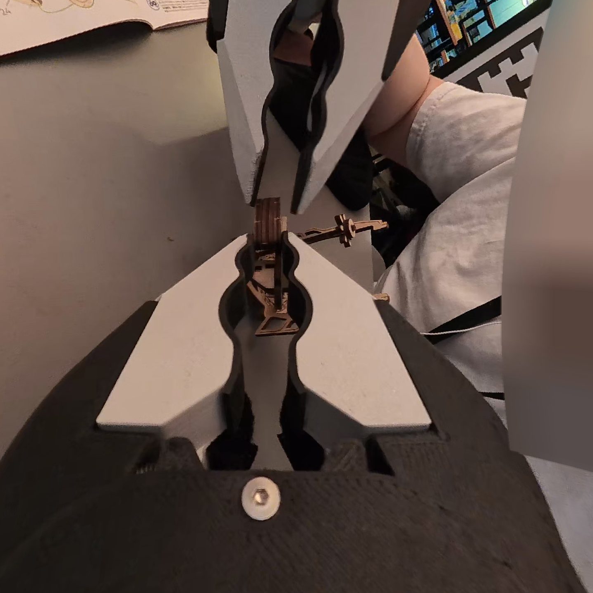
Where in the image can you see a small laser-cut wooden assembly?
(271, 292)

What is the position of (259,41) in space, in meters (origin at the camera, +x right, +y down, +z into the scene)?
(-0.014, -0.099, 0.119)

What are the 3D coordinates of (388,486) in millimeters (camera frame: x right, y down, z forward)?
(14, 29, 56)

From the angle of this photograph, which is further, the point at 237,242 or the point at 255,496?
the point at 237,242

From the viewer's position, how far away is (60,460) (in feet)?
0.193

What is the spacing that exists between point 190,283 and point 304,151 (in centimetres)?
8.0

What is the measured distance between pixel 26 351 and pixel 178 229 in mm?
92

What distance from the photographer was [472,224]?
352 millimetres

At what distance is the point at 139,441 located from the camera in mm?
62

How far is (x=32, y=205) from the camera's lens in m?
0.125

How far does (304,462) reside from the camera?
0.708 ft

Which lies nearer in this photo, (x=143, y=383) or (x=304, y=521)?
(x=304, y=521)

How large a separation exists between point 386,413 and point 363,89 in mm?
124

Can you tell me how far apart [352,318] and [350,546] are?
0.051 metres

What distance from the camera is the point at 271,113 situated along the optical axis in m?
0.287

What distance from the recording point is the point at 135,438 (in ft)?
0.206

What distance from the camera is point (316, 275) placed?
0.106 m

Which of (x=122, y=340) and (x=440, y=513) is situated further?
(x=122, y=340)
